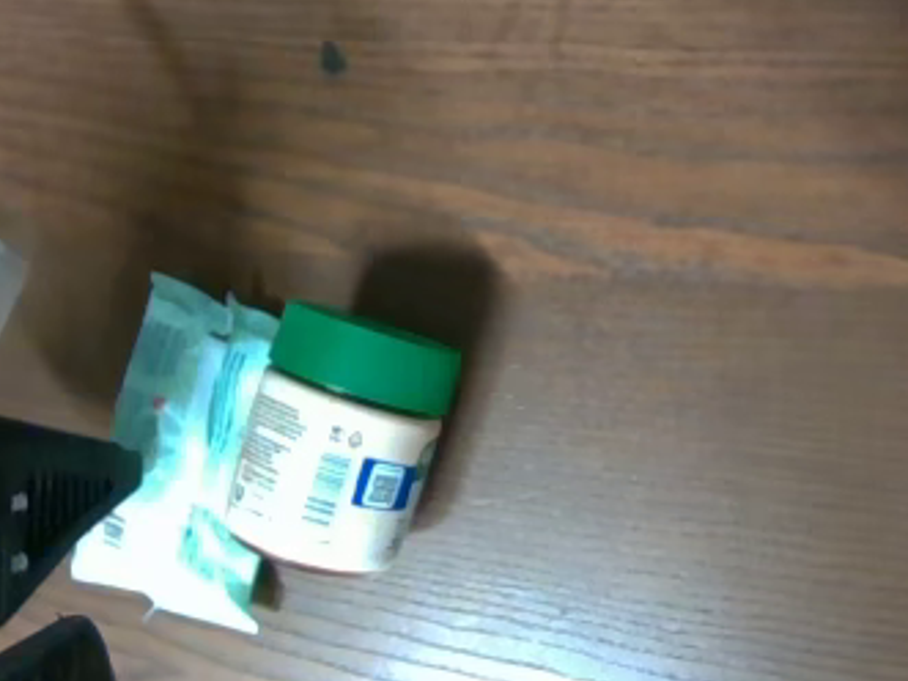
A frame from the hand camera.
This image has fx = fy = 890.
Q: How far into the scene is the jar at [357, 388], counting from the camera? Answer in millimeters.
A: About 295 mm.
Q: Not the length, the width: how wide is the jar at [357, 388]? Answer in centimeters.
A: About 6.2 cm.
